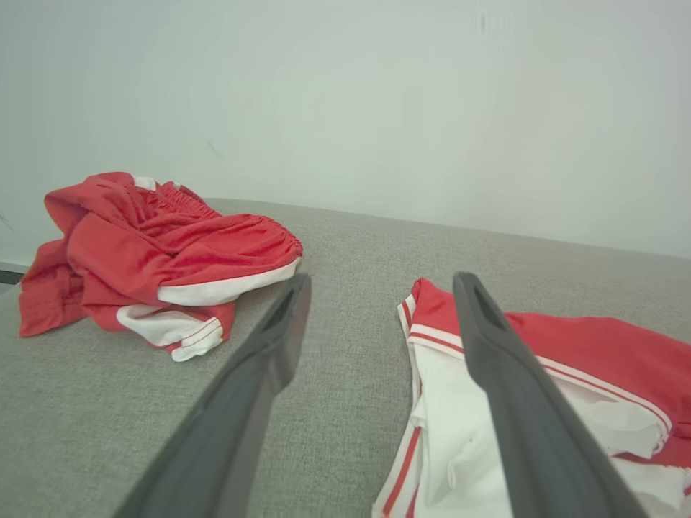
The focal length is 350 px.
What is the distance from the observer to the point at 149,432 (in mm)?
196

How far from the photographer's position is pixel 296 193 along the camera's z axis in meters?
0.644

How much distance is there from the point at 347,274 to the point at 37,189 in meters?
0.725

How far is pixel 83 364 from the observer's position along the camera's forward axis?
0.235 meters

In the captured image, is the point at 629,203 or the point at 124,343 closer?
the point at 124,343

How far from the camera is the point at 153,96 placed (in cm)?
60.1

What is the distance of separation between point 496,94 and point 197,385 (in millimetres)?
553

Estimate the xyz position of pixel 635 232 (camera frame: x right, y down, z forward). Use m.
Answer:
(0.532, -0.051, 0.592)

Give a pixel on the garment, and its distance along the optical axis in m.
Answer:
[637,374], 0.208 m

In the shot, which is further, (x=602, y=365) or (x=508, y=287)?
(x=508, y=287)

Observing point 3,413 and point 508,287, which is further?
point 508,287

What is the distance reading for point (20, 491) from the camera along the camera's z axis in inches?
6.69

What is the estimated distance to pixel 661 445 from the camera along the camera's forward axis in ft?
0.576

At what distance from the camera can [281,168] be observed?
2.056ft

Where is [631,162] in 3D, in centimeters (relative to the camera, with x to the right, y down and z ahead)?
(47.6, -16.2, 54.1)

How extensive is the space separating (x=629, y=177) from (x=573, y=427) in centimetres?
68.1

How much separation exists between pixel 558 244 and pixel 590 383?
27.9 centimetres

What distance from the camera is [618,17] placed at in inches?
18.06
